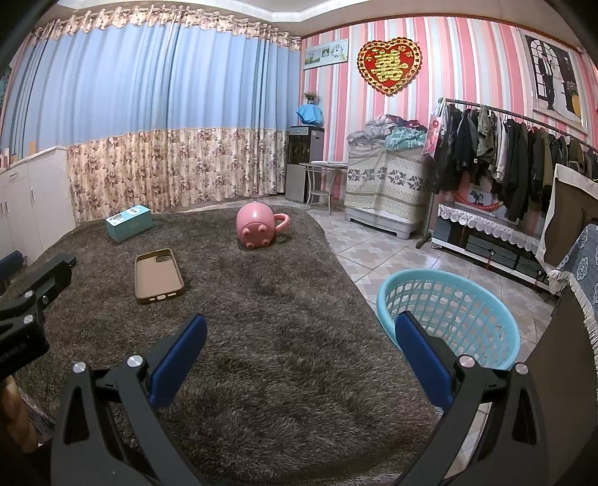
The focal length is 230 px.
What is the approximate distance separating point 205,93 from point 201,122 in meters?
0.359

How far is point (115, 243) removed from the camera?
1.319ft

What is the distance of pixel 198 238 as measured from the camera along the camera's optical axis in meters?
0.448

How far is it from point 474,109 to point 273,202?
251.9cm

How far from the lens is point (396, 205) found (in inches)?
75.60

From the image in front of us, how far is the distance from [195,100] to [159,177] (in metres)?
0.964

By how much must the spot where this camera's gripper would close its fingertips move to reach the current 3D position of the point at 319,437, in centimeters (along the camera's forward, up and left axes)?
(0.1, -11.1, -1.3)

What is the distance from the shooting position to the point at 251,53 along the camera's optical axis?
2.143m

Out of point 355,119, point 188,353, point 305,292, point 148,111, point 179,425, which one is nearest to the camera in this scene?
point 188,353

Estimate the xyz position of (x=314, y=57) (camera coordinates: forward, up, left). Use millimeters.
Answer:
(2491, 2688, -198)

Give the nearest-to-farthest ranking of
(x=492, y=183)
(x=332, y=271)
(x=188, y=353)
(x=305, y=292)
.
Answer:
(x=188, y=353)
(x=305, y=292)
(x=332, y=271)
(x=492, y=183)

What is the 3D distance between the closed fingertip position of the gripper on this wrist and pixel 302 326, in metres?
0.124

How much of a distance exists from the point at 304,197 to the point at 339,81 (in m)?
1.648

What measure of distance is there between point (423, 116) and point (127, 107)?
9.959ft

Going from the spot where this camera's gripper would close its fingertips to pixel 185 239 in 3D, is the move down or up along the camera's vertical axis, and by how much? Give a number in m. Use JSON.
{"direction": "up", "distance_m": 0.049}

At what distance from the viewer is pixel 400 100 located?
77.46 inches

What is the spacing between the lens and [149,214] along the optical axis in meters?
0.469

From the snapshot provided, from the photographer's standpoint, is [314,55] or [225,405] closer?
[225,405]

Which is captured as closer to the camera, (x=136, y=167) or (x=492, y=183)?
(x=492, y=183)

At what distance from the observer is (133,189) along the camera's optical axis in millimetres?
1899

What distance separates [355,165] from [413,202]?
0.666 meters

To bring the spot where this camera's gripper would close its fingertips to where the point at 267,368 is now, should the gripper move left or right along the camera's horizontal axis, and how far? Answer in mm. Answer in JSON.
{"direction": "left", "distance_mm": 32}

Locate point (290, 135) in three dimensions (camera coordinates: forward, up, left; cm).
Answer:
(286.0, 147.2, 13.6)

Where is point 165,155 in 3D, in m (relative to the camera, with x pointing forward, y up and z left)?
(2.050, 0.969, 1.461)

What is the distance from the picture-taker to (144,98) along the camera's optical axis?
1.585 m

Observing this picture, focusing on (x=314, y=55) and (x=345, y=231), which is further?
(x=314, y=55)

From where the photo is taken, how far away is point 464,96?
1.459m
